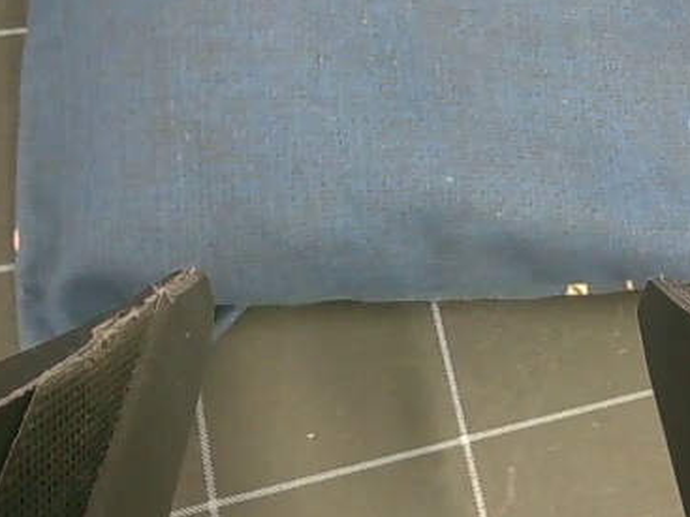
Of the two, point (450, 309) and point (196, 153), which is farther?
point (450, 309)

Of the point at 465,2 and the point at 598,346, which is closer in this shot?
the point at 465,2

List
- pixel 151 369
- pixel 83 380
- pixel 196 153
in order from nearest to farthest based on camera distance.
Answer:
pixel 83 380, pixel 151 369, pixel 196 153

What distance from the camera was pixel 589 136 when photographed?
258 mm

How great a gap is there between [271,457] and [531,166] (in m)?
0.15

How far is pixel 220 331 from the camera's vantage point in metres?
0.31

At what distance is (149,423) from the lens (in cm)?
12.6

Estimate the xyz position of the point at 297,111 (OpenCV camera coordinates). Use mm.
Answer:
(-15, -49, 249)

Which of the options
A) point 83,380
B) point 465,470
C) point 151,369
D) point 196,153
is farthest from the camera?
point 465,470

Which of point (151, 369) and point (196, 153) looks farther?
point (196, 153)

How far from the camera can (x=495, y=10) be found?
0.856 ft

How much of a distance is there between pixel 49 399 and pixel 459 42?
0.20 m

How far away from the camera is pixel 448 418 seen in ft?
1.02

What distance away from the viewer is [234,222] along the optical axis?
0.803 ft

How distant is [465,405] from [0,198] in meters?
0.21

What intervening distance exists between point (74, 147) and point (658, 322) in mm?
193

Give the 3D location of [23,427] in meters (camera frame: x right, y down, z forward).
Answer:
(-0.036, 0.019, 0.089)

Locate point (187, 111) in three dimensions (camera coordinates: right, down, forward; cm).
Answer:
(-5.1, -4.8, 24.7)

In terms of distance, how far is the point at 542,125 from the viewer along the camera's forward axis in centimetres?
25.6

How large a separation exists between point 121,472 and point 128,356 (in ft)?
0.06

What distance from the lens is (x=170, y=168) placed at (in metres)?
0.25

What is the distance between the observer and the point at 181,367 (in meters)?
0.14

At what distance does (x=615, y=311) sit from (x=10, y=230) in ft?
0.86
